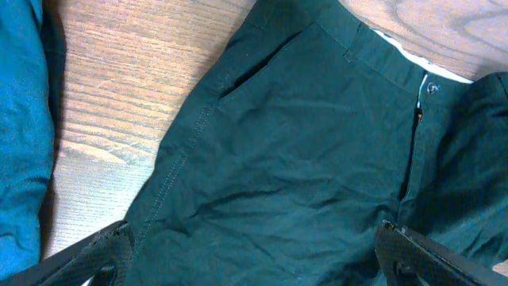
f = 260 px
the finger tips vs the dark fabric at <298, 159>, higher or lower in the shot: lower
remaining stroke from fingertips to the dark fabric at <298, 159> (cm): 20.8
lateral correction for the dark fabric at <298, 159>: right
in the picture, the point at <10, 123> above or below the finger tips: above
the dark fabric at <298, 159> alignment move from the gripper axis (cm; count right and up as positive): [5.2, -8.6]
